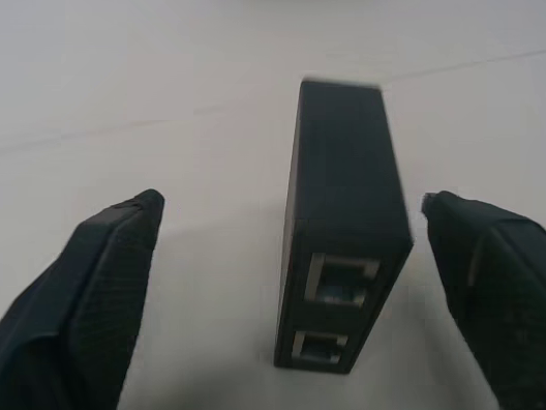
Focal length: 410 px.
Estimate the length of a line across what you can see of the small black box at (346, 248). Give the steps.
Actual span: about 6.9 cm
Opposite edges: (335, 372), (362, 87)
Apparent span = sqrt((362 - 335)^2 + (372 - 87)^2) = 286 px
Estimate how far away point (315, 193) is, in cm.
7.7
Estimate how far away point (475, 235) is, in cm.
7.8
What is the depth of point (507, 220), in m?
0.073
